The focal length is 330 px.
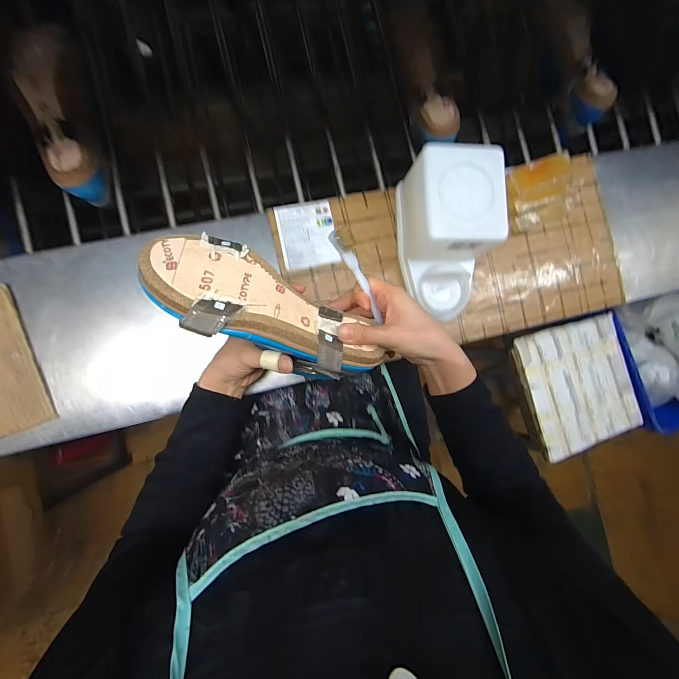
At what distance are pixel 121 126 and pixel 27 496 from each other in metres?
0.803

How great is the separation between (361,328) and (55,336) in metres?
0.385

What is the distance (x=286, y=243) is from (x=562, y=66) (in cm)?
55.1

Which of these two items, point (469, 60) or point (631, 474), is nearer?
point (469, 60)

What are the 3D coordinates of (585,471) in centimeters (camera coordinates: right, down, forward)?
(102.4, 55.1, 135.5)

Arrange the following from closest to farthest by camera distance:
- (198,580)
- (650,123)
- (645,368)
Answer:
(198,580)
(650,123)
(645,368)

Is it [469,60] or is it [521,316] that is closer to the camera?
[521,316]

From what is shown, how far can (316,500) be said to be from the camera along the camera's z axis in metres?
0.245

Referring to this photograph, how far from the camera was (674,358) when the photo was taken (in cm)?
107.3

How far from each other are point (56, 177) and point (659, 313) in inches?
61.46

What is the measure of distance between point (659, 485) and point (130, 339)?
2.068m

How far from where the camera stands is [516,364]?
75.9 cm

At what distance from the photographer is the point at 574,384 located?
0.769 metres

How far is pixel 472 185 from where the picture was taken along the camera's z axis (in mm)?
367

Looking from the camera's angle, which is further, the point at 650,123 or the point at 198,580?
the point at 650,123

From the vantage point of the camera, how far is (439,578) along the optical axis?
0.193m

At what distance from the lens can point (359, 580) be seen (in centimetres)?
18.8

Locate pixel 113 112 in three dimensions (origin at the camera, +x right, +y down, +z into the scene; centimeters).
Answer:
(-45.9, -46.2, 66.2)

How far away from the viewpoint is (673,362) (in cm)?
107.3

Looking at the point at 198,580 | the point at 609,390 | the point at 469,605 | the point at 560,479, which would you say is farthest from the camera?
the point at 560,479

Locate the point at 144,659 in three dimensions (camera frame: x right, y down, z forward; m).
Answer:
(-0.106, 0.174, 0.177)

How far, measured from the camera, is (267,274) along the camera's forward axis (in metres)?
0.296

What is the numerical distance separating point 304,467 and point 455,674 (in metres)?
0.160
